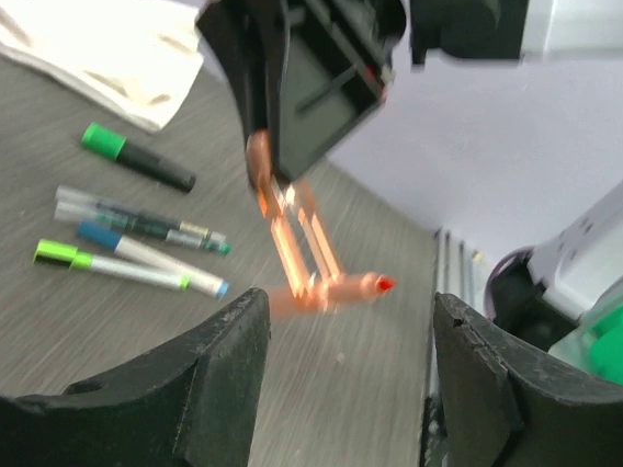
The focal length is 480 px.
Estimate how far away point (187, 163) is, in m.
0.507
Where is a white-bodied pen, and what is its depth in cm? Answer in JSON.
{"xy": [124, 246], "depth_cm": 37.0}
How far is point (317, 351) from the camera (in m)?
0.428
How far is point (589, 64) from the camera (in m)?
0.638
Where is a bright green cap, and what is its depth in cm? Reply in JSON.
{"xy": [101, 140], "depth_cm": 43.0}
